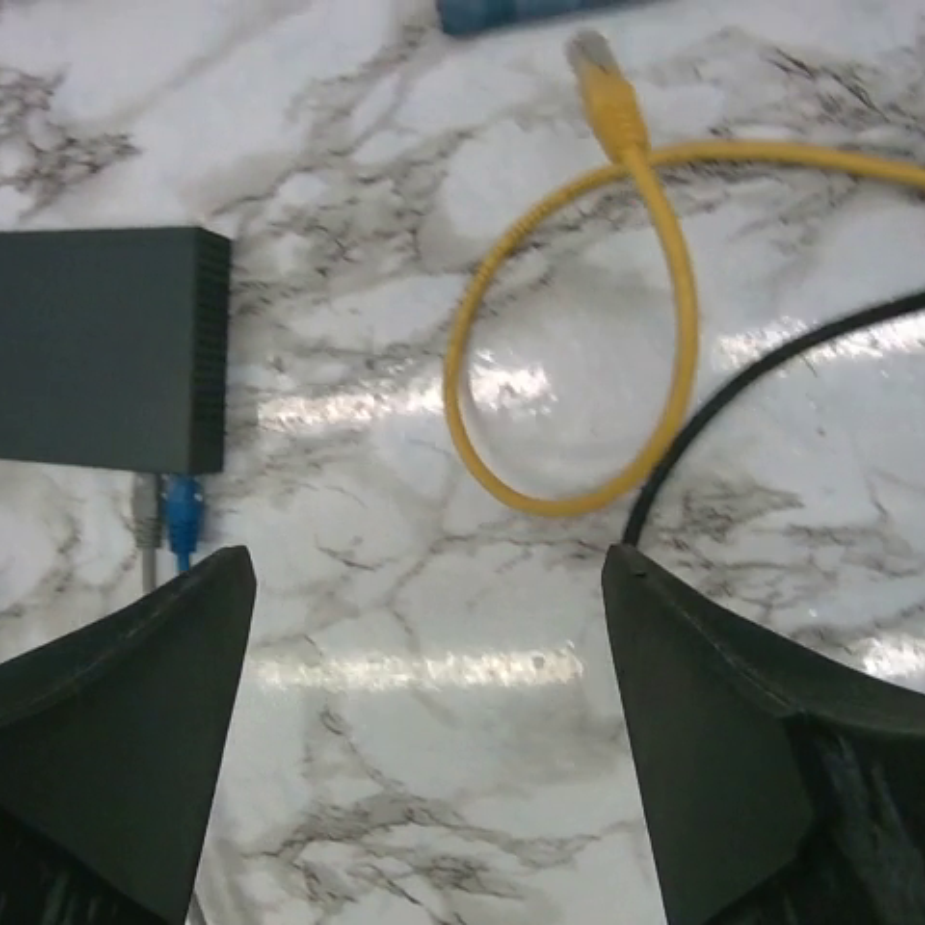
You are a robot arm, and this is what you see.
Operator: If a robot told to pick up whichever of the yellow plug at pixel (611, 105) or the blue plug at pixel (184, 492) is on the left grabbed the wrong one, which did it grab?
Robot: the yellow plug
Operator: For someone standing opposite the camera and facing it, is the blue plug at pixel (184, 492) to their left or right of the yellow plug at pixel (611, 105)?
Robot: right
